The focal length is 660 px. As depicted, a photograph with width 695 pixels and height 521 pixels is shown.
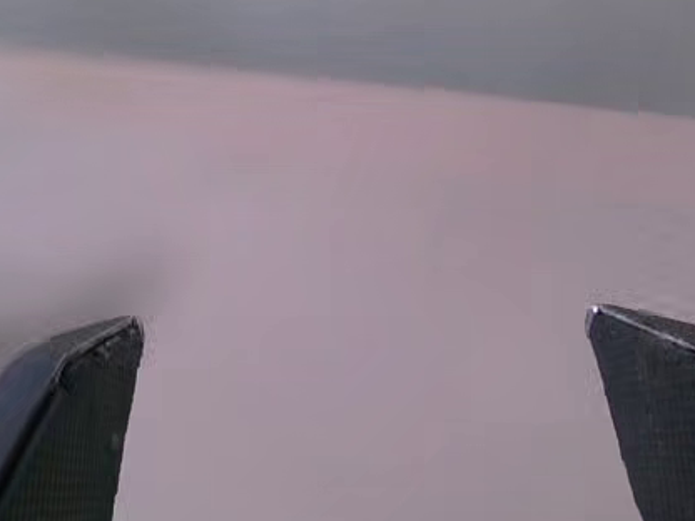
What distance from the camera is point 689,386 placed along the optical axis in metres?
0.078

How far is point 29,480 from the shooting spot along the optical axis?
6.1 centimetres

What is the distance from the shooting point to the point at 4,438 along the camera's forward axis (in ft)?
0.202

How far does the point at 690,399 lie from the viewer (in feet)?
0.255

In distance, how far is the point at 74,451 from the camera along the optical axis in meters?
0.071

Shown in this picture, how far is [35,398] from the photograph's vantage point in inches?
2.62

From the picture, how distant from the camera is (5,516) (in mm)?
57

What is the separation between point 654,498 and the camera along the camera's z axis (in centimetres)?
8.6

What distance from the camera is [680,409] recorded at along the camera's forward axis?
3.14 inches
